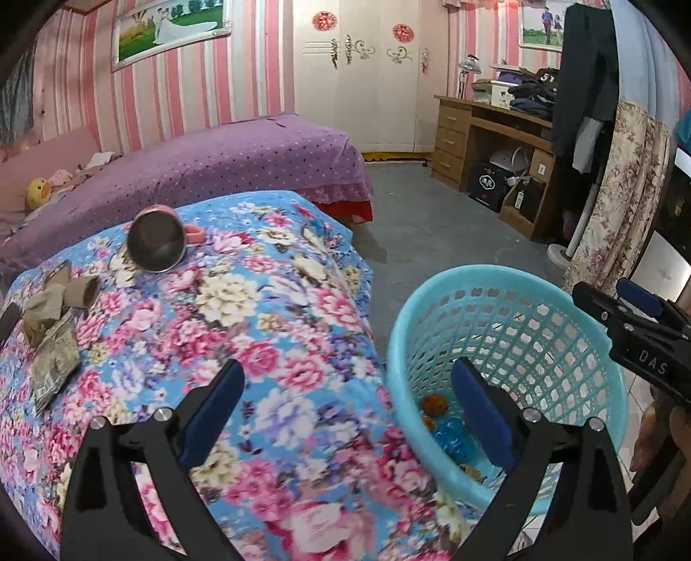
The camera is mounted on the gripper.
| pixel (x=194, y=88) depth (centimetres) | 180.3 |
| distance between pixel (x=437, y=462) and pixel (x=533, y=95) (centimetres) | 177.2 |
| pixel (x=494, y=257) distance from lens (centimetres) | 118.3 |
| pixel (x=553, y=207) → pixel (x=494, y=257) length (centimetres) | 61.0 |
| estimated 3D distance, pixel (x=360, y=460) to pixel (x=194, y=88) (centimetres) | 305.9 |
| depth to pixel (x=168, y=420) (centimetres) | 6.2 |
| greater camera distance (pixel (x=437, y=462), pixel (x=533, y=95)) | pixel (x=533, y=95) |
